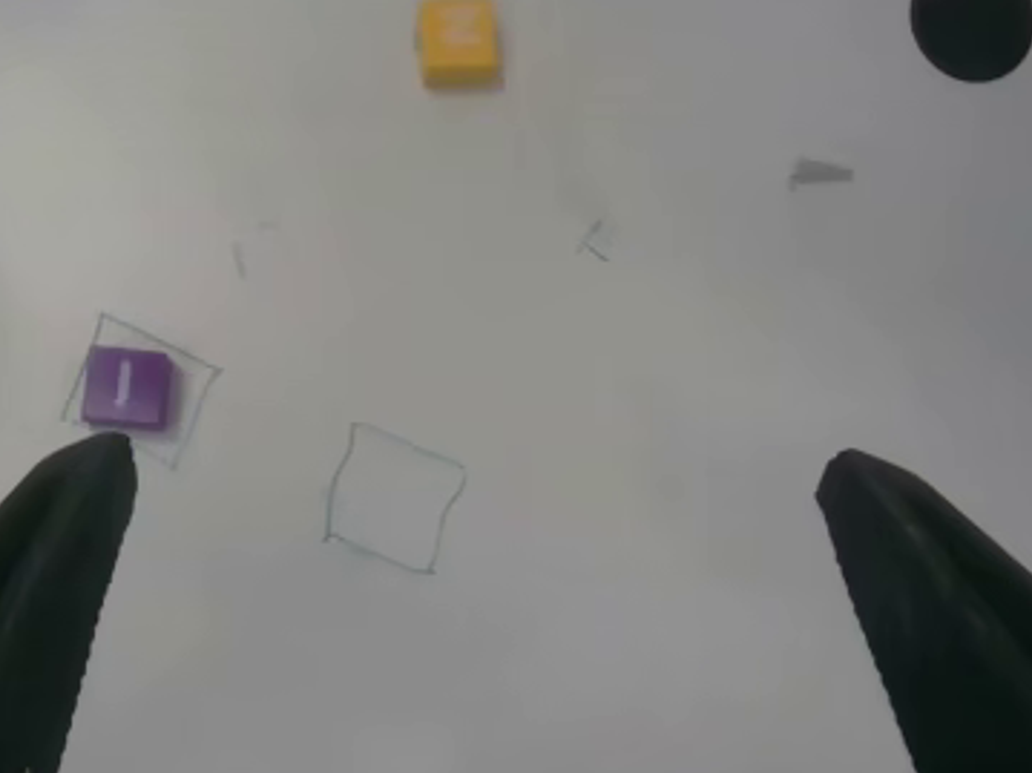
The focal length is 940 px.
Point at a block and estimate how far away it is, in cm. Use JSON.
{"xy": [458, 33], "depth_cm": 37.5}
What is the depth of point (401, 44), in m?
0.389
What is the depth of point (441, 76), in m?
0.382
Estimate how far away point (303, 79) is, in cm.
38.5
